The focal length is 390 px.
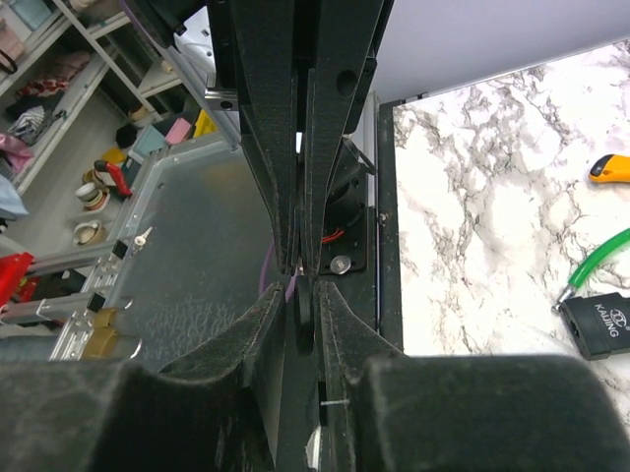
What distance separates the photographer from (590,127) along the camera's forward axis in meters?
0.50

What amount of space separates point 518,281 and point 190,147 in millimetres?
748

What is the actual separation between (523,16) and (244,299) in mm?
608

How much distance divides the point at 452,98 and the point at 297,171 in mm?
573

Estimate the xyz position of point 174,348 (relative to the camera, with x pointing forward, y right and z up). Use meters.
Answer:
(0.564, -0.210, -0.161)

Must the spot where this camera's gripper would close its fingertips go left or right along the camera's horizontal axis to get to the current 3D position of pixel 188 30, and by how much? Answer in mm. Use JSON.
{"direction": "left", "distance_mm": 139}

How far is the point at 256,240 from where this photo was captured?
62.6cm

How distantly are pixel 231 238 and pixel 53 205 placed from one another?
2241 millimetres

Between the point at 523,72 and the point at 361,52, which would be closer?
the point at 361,52

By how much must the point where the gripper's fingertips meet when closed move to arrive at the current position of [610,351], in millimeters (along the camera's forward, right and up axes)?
(184, 262, -79)

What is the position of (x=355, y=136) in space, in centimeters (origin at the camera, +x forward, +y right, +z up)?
(68.5, 6.7, 18.2)

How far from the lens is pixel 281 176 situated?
150 mm

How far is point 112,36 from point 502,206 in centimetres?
271.0

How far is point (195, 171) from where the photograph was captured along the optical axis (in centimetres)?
83.0

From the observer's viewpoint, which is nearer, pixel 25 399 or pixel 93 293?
pixel 25 399

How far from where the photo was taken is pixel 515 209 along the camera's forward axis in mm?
475

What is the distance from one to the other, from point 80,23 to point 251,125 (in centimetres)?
255.3

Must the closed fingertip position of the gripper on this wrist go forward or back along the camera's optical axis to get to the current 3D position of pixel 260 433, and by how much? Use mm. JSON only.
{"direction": "back", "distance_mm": 64}

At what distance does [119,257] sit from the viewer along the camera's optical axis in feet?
2.46

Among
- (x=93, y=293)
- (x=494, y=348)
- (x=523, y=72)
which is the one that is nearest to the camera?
(x=494, y=348)

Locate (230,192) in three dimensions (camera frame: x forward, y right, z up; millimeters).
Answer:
(733, -166, 88)

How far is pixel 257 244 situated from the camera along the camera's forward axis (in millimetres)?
621

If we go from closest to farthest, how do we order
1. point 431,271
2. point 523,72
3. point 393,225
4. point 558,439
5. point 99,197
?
point 558,439
point 431,271
point 393,225
point 523,72
point 99,197

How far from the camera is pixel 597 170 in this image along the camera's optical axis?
43.7 centimetres

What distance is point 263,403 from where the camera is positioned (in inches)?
3.59

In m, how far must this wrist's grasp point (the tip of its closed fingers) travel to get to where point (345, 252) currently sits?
0.39

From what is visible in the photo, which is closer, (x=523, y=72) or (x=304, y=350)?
(x=304, y=350)
